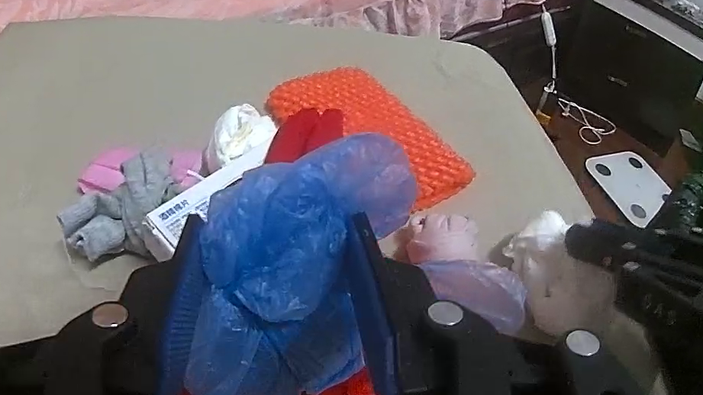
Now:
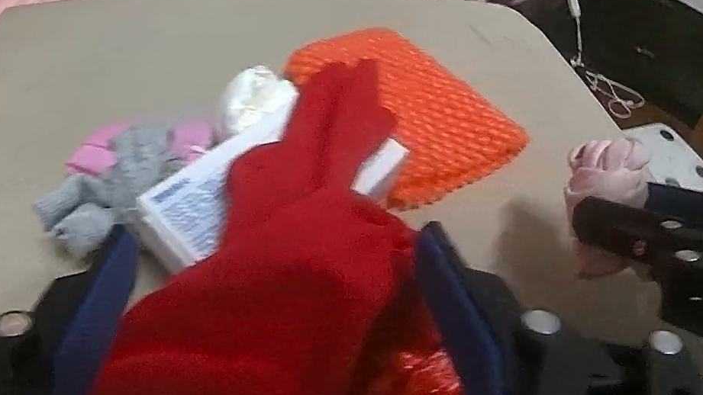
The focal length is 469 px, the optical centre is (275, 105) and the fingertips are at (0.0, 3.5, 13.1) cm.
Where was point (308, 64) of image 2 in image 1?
[287, 99]
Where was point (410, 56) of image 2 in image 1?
[376, 95]
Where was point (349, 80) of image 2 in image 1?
[317, 125]
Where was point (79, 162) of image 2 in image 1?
[89, 180]
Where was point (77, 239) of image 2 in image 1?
[92, 245]
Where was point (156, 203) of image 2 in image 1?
[162, 219]
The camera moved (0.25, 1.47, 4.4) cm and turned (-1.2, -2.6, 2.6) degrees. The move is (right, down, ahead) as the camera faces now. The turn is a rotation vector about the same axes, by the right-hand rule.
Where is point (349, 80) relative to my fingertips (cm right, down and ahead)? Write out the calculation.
Same point in image 1: (317, 125)
Lens distortion: small
With the camera's turn undone = (317, 125) rotated by (1.2, 2.6, -2.6) degrees = (339, 113)
Shift in y = 113 − 80 = 33 px
Pixels from centre = 113 − 105 = 8 px
Depth = (focal length × move down − pixels from centre × move ahead) ÷ shift = (469 × 1.47 − 8 × 4.4) ÷ 33 = (689.43 − 35.2) ÷ 33 = 654.23 ÷ 33 = 19.8 cm
Right of the camera = (x − centre x) × depth ÷ focal length = (349 − 275) × 19.8 ÷ 469 = 3.1 cm
Down from the camera = (y − centre y) × depth ÷ focal length = (80 − 105) × 19.8 ÷ 469 = -1.1 cm
Offset = (right, down, depth) − fingertips = (3.1, -1.1, 19.8) − (0.0, 3.5, 13.1) = (3.1, -4.6, 6.7) cm
Would closing now pinch that exact spot? no
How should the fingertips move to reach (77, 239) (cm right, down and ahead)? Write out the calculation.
Same point in image 1: (92, 245)
Lens distortion: noticeable, but triangulation still works here
With the camera's turn undone = (92, 245) rotated by (1.2, 2.6, -2.6) degrees = (123, 240)
Shift in x = 123 − 77 = 46 px
Pixels from centre = 123 − 275 = -152 px
Depth = (focal length × move right − pixels from centre × move ahead) ÷ shift = (469 × 0.25 − (-152) × 4.4) ÷ 46 = (117.25 − (-668.8)) ÷ 46 = 786.05 ÷ 46 = 17.1 cm
Right of the camera ≈ -8.0 cm
Down from the camera ≈ 5.4 cm
Offset = (right, down, depth) − fingertips = (-8.0, 5.4, 17.1) − (0.0, 3.5, 13.1) = (-8.0, 1.9, 4.0) cm
Would closing now pinch that exact spot? no
